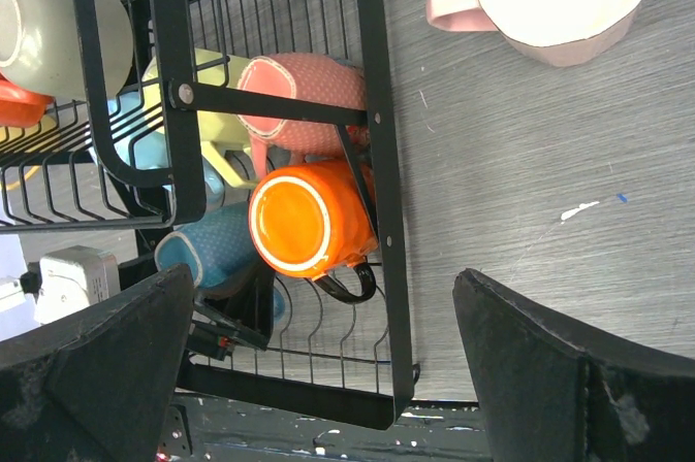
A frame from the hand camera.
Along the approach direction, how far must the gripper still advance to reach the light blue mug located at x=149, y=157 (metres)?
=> 0.059 metres
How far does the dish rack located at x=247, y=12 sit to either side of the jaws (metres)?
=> left by 0.080 metres
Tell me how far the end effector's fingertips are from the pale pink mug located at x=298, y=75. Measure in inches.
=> 7.3 inches
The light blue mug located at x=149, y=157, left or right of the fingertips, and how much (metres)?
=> left by 0.073 metres
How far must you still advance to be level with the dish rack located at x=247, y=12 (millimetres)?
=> 365 millimetres
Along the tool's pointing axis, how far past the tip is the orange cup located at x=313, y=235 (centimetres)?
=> 11.3 centimetres
